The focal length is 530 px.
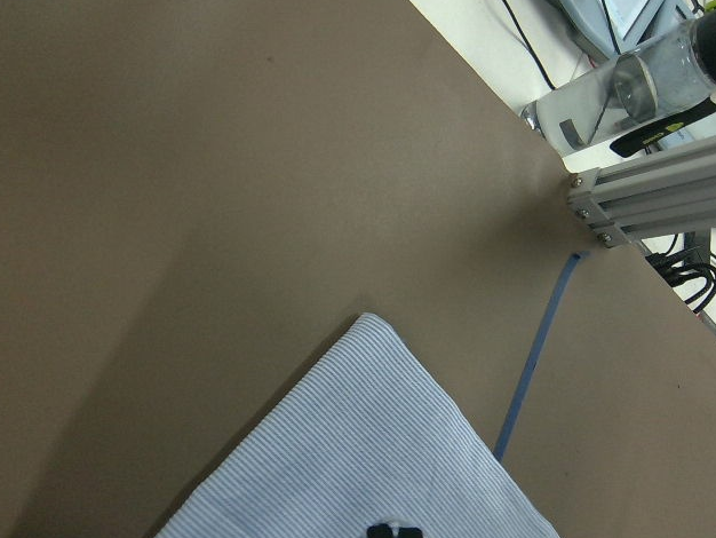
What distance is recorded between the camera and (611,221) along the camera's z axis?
43.1 cm

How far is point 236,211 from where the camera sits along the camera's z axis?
0.296m

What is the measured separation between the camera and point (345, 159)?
338 millimetres

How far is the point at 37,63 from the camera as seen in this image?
253 millimetres

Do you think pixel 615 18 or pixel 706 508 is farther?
pixel 615 18

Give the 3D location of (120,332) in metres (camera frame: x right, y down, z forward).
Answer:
(-0.115, 0.031, 0.258)

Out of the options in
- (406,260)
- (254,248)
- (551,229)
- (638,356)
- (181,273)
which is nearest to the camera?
(181,273)

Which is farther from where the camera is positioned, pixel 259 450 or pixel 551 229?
pixel 551 229

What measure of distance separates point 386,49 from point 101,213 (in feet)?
0.710

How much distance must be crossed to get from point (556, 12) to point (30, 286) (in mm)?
635

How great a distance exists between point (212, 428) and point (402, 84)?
253 millimetres

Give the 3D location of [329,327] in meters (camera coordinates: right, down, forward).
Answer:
(-0.017, 0.035, 0.317)

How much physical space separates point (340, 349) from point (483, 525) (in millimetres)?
160

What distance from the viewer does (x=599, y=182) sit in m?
0.426

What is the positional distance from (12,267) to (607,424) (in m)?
0.436

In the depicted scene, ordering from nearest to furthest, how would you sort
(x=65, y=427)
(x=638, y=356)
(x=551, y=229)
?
1. (x=65, y=427)
2. (x=551, y=229)
3. (x=638, y=356)

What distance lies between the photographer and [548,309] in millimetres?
419

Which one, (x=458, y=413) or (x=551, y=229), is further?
(x=551, y=229)

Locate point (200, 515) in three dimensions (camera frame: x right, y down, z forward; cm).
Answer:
(-7.8, 12.3, 26.4)

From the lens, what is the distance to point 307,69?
13.01 inches

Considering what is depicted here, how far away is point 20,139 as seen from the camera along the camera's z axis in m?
0.246

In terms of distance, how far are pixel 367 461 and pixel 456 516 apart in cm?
7.9

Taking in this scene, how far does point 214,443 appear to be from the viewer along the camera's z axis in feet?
0.901
